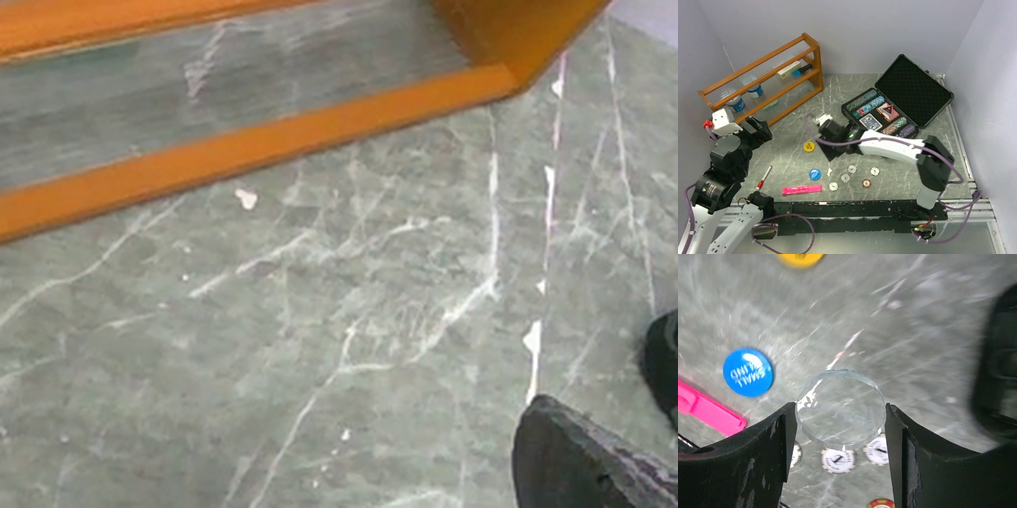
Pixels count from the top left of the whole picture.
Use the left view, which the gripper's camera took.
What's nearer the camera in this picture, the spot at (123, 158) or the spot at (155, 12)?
spot at (155, 12)
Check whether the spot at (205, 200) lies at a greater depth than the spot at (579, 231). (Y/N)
N
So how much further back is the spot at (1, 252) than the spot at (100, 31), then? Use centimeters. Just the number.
11.6
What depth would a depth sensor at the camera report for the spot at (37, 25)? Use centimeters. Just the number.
34.7
